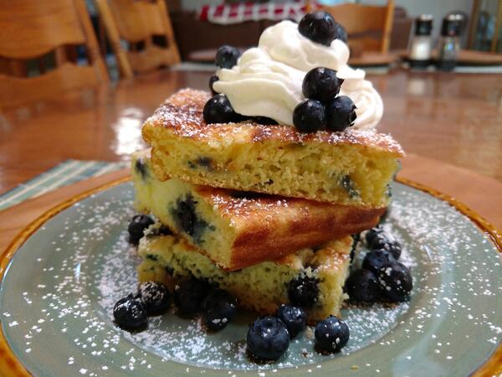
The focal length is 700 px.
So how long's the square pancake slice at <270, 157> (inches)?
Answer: roughly 3.8 in
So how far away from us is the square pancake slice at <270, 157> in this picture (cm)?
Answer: roughly 26.3 cm
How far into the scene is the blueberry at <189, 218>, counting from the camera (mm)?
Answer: roughly 271 mm
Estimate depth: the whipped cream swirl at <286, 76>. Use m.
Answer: roughly 0.279 m
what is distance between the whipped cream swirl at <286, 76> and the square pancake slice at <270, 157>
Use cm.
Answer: roughly 3.7 cm
